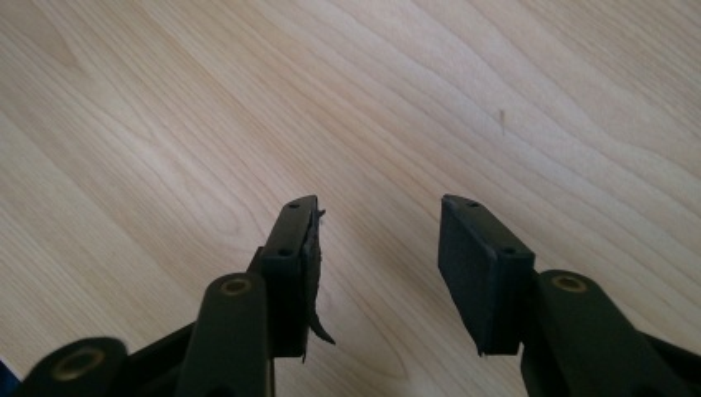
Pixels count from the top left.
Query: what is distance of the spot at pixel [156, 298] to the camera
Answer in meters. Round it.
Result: 0.15 meters
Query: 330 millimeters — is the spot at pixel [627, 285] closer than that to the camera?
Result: Yes
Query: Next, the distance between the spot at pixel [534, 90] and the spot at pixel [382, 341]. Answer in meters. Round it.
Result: 0.11 meters
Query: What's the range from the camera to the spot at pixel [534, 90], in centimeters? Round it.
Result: 14 centimeters
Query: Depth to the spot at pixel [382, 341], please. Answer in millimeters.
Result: 143 millimeters
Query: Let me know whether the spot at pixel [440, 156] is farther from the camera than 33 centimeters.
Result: No
